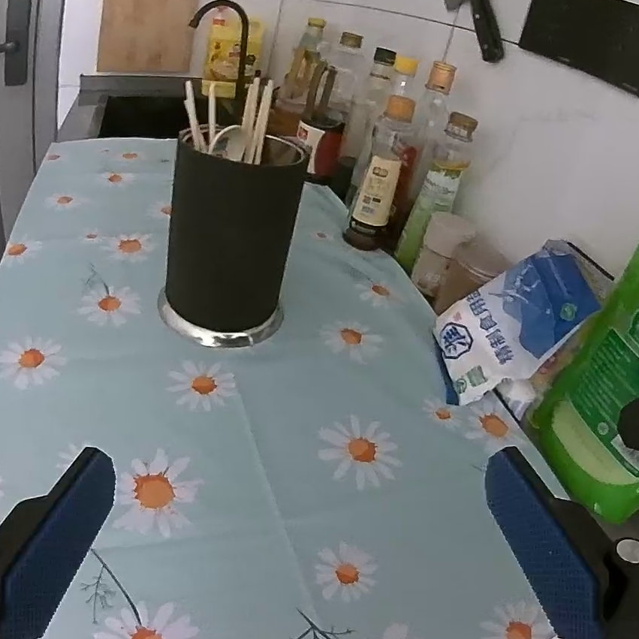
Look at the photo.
Prompt: Swinging the camera to the left, is the black tap lost from view earlier or later than the middle of the current shot?
Response: later

Prompt: Where, right or left, would the black tap be in a top-bottom flipped copy of the picture?
Response: left

